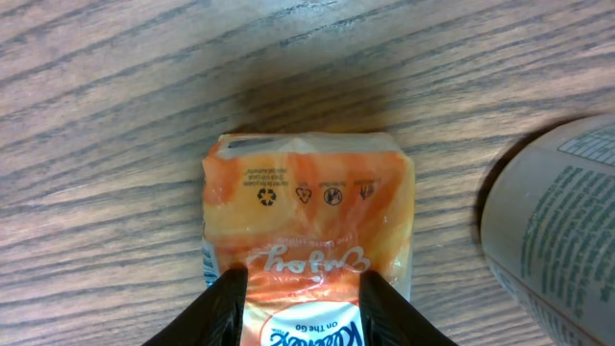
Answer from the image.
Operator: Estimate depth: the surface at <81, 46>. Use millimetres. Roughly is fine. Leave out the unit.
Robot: 88
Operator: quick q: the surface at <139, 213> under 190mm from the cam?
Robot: yes
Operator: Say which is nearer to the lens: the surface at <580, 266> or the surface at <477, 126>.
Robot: surface at <580, 266>
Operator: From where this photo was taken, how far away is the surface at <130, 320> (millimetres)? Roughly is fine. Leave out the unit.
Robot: 117
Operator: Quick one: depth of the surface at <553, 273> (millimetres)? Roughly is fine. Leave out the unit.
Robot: 71
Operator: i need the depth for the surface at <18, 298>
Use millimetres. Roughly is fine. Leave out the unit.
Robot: 114
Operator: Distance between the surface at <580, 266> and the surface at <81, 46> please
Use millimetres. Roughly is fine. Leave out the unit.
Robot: 136
